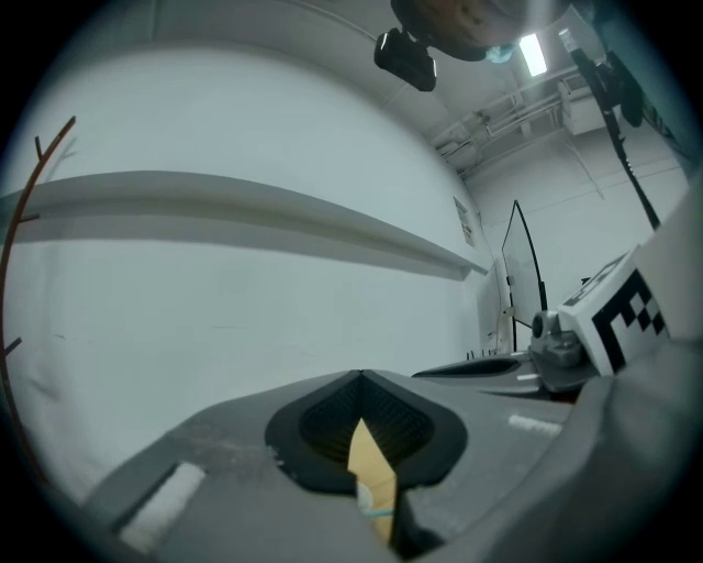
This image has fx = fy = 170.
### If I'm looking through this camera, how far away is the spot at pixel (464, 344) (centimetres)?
128.0 cm

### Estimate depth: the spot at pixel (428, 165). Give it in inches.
50.2 in

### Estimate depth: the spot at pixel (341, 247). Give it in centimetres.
72.5 cm

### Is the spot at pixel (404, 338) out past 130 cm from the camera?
No

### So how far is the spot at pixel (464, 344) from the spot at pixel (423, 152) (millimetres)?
1870 mm

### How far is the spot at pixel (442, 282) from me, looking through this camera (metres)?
1.204 m

